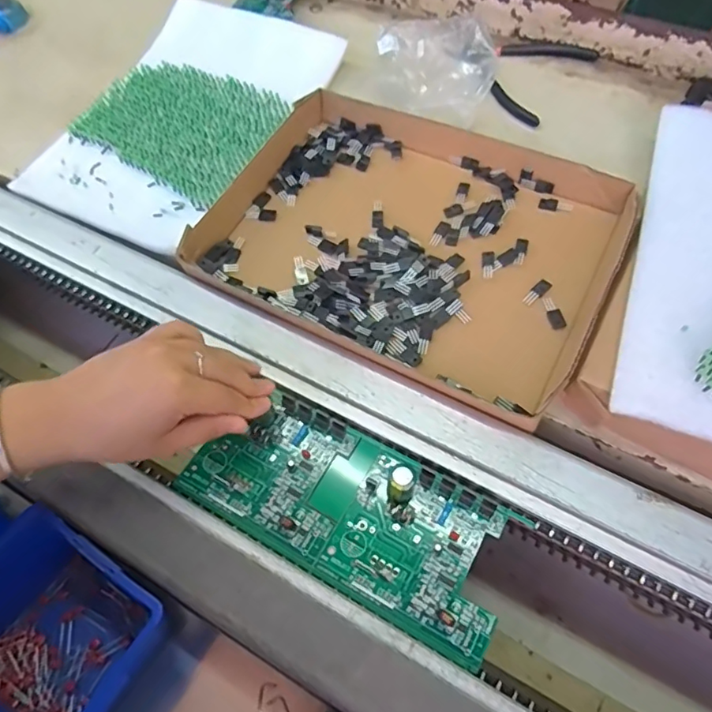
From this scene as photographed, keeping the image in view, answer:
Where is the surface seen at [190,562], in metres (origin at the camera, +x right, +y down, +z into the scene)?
(-0.102, 0.128, 0.333)

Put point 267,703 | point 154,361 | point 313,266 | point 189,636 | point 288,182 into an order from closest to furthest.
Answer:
point 154,361, point 267,703, point 189,636, point 313,266, point 288,182

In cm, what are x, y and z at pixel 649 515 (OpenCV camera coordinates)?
(18.1, 9.9, 33.3)

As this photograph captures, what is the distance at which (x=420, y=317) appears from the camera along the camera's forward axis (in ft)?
1.382

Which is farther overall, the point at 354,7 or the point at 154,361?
the point at 354,7

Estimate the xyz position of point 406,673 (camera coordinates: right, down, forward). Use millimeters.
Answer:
(28, 173, 293)

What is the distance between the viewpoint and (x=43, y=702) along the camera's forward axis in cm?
33.9

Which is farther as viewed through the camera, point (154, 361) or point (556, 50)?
point (556, 50)

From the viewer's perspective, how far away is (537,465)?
0.351 m

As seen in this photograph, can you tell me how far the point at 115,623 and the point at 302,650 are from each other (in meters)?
0.146

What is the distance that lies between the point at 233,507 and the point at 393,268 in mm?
222

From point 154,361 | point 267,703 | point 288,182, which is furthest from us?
point 288,182

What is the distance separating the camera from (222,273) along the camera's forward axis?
1.500ft

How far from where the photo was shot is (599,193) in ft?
1.478

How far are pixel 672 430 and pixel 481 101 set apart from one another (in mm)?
346

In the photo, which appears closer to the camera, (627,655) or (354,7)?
(627,655)

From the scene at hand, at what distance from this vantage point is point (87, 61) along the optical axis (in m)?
0.648

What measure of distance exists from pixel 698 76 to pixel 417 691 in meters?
0.591

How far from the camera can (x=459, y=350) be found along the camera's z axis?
40.9cm

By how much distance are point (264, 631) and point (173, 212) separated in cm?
36.4

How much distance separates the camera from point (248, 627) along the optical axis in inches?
12.07

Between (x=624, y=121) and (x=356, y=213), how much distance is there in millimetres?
279

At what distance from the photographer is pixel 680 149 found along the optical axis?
17.23 inches
